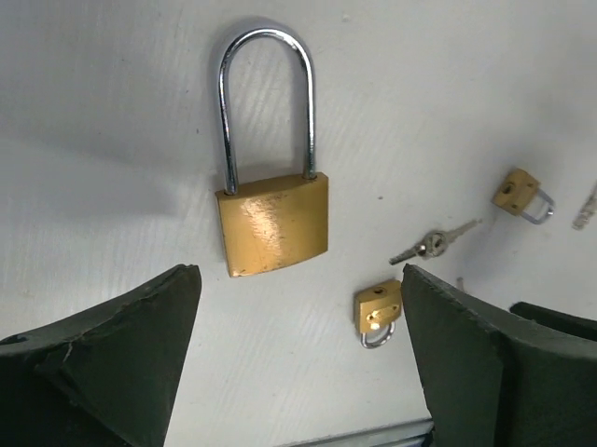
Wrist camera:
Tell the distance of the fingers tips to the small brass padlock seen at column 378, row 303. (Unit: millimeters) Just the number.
120

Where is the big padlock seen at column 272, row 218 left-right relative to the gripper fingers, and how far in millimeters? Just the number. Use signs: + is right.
-13

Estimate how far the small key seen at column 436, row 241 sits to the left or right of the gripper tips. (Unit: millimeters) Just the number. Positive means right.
97

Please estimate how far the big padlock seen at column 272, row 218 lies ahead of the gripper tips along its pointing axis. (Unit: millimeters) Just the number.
34

